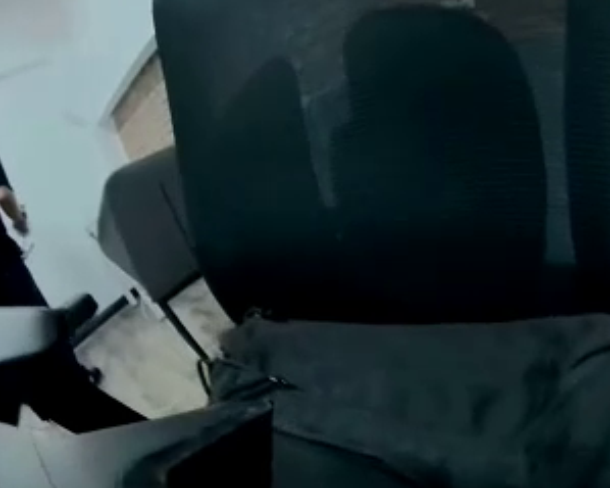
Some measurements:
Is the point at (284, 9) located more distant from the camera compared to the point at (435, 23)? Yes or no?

yes

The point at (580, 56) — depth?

about 0.115 m

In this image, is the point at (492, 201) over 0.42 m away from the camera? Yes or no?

no

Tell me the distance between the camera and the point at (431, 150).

about 0.195 m

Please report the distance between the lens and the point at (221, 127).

about 0.330 m

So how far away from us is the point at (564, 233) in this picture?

about 0.147 m

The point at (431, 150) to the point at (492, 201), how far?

about 0.056 m

